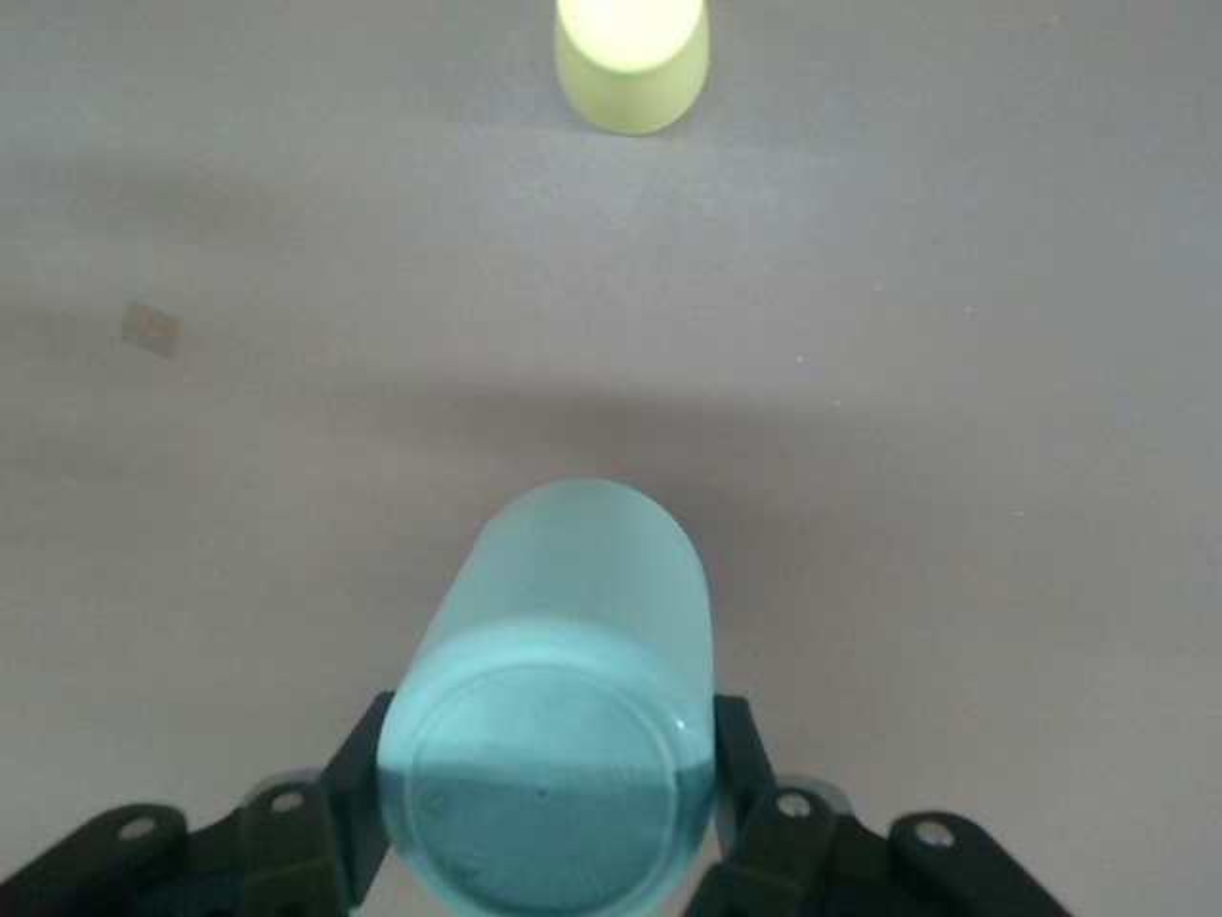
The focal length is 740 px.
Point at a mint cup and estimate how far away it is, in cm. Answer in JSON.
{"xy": [545, 746], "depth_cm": 11.1}
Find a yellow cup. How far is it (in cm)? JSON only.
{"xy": [631, 56], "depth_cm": 28.8}
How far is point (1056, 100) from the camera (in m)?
0.361
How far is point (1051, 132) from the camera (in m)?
0.364
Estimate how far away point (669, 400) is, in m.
0.403
